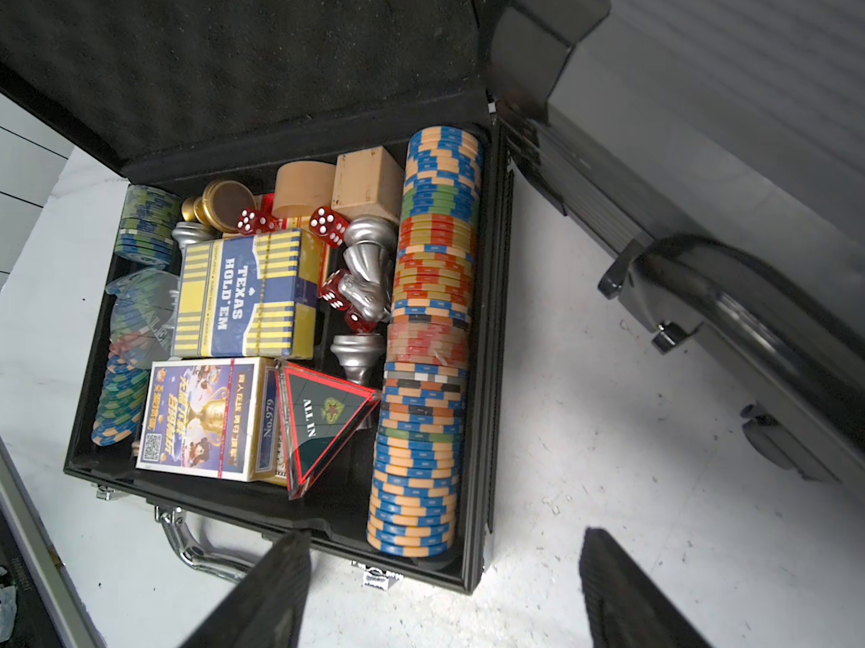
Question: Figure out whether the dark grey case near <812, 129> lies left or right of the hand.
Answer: right

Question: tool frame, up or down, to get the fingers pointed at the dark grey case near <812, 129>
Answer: up

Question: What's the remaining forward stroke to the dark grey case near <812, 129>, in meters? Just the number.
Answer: 0.038

